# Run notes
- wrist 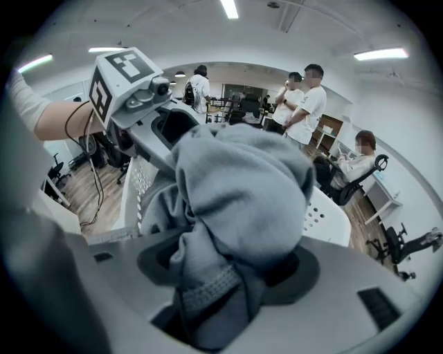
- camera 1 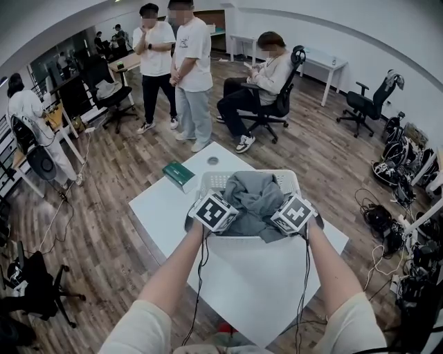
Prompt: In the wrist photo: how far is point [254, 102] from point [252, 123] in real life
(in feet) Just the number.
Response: 1.8

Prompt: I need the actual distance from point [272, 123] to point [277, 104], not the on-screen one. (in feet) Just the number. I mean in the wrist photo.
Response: 1.1

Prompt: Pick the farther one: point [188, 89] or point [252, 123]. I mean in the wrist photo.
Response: point [252, 123]

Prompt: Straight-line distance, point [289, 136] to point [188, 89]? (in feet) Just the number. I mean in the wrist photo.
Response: 6.0

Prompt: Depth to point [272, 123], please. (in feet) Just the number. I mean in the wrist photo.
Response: 5.4

